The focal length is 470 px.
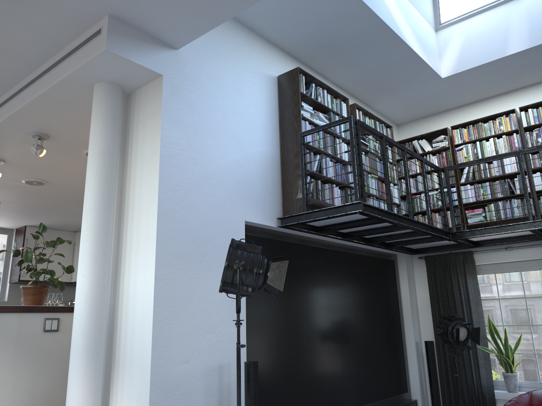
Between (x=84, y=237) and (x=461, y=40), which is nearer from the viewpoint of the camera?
(x=84, y=237)

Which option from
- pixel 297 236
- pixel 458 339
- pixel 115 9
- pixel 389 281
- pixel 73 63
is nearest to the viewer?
pixel 115 9

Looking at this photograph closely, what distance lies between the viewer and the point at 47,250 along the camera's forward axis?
9.68m

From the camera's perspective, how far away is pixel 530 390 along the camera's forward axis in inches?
229

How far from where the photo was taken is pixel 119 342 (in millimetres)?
3566

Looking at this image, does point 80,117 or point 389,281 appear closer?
point 80,117

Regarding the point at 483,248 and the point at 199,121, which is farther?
the point at 483,248

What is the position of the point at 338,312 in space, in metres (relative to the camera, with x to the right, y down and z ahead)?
(0.78, 1.48, 5.40)

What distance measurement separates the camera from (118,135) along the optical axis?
3982 millimetres

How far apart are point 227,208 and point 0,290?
7.43 metres

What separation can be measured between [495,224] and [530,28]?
2.52 m

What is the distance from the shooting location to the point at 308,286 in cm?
506

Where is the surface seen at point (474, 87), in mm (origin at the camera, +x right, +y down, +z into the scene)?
(2782, -1324, 6411)

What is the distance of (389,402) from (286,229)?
111 inches

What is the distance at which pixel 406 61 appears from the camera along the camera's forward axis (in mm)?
5717

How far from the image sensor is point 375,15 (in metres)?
4.84

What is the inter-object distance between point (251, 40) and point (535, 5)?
11.3 ft

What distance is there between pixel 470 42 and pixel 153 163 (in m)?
4.46

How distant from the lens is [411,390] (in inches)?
251

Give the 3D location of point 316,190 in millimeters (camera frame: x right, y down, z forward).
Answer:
(476, 66, 4874)

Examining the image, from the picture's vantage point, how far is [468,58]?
596 centimetres

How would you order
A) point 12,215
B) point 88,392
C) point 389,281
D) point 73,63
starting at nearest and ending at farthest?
point 88,392 → point 73,63 → point 389,281 → point 12,215

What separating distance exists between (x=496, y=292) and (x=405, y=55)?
3.38 meters
